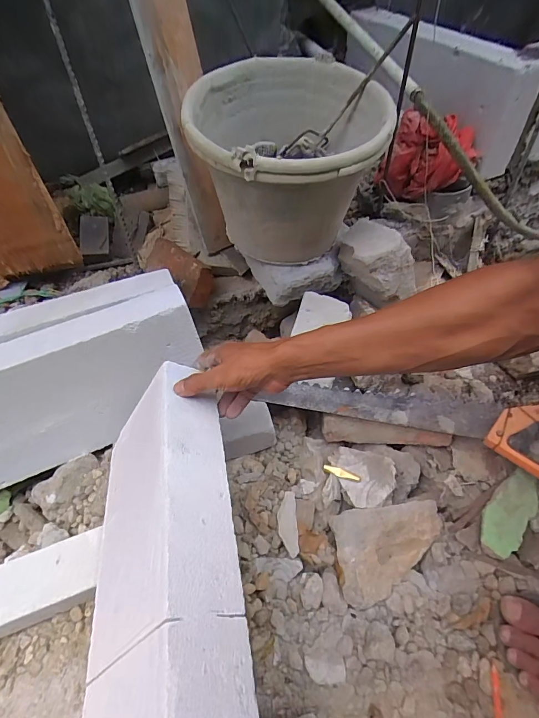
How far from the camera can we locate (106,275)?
0.810 metres

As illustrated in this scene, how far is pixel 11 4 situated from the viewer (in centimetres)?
68.2

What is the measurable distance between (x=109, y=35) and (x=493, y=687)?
119.1 centimetres

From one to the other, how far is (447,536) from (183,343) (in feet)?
1.558

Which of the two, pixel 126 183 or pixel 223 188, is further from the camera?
pixel 126 183

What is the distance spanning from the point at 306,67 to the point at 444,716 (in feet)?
2.876

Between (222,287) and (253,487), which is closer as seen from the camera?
(253,487)

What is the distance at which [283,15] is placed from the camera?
0.859 meters

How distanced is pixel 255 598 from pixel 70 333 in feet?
1.430

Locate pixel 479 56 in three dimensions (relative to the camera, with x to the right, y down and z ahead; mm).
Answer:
(382, -550, 696)

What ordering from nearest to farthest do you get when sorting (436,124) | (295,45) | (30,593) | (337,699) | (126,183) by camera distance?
(337,699), (30,593), (436,124), (126,183), (295,45)

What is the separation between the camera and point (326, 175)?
476mm

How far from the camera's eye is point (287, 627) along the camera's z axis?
486 millimetres

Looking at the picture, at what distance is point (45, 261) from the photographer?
74.6 centimetres

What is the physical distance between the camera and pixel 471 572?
526mm

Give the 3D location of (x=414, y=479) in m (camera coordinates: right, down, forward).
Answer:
(0.226, 0.188, 0.596)

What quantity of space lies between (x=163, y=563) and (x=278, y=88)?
26.73 inches

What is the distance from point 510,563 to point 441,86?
2.621ft

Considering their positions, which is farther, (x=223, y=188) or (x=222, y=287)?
(x=222, y=287)

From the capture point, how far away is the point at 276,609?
0.497 m

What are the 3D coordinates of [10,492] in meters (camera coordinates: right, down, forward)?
(-0.422, 0.217, 0.625)

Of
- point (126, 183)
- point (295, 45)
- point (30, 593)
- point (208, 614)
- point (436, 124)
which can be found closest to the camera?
point (208, 614)

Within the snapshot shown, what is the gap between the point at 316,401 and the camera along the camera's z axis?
631mm
